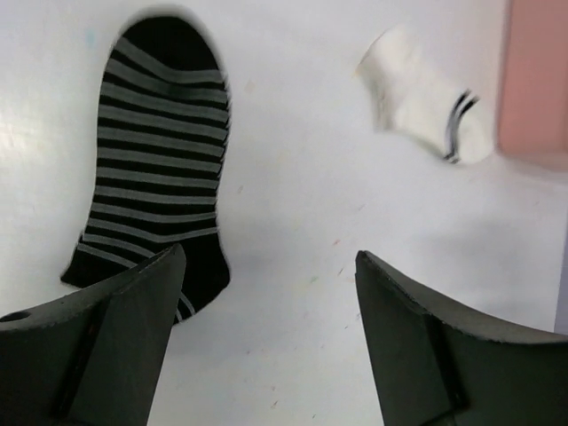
Distance of the spot at [538, 217] from camera < 22 centimetres? Answer yes or no.
no
If you measured straight from the spot at [538, 217] to the spot at [489, 102] with a ruler, what would you get? Give it in cm.
21
I want to know how far the spot at [396, 335] is from the camera. Give it in cm.
10
